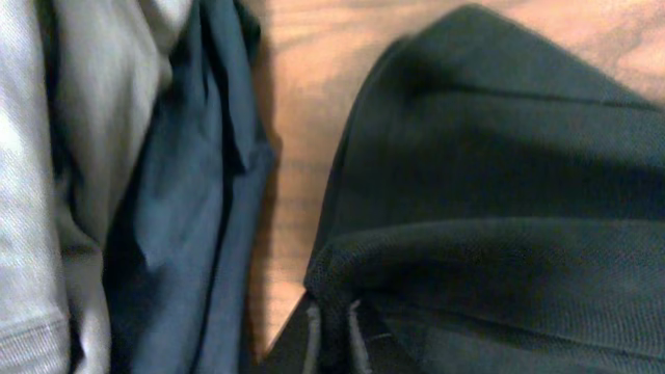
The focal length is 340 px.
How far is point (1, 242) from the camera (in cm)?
7.4
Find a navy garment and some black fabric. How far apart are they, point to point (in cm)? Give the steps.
Navy garment: pixel (181, 238), depth ≈ 12.1 cm
Black fabric: pixel (490, 237), depth ≈ 12.5 cm
Difference across the image ≈ 11.3 cm
Depth difference = 12.5 - 12.1 = 0.4 cm
Distance = √(difference across the image² + depth difference²) = √(11.3² + 0.4²) = 11.3 cm
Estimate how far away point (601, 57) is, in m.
0.14
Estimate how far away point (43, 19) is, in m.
0.08
